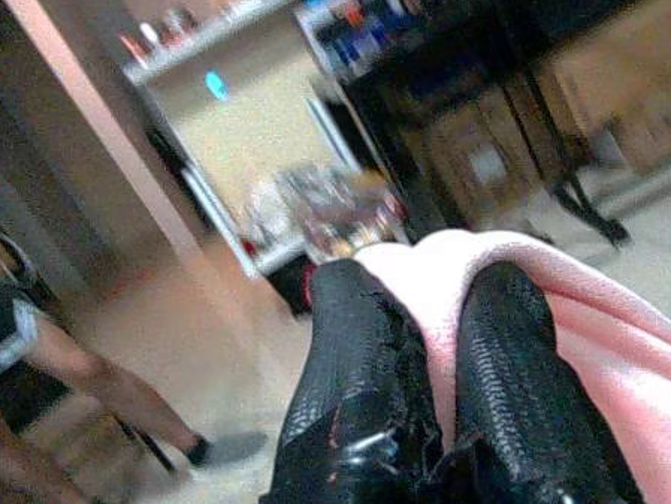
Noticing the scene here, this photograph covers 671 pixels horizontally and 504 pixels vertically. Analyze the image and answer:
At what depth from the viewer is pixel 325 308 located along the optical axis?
8.4 cm

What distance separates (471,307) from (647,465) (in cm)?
4.3

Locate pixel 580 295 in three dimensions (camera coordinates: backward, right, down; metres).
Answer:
(-0.101, 0.042, 0.007)

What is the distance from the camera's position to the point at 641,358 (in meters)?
0.099

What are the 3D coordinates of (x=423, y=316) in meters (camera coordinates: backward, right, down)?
(-0.077, 0.011, 0.008)

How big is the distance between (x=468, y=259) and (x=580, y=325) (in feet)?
0.107

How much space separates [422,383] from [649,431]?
0.048m

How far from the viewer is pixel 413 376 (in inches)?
2.70

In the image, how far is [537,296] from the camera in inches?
3.09

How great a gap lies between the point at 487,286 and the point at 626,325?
0.037m

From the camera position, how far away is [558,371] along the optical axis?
66 millimetres

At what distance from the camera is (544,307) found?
77 millimetres

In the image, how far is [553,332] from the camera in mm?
74

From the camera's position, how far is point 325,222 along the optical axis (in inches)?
65.94

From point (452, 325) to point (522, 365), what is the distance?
1.2cm

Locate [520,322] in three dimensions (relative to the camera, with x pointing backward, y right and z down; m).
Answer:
(-0.072, 0.022, 0.008)

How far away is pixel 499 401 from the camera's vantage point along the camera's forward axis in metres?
0.062
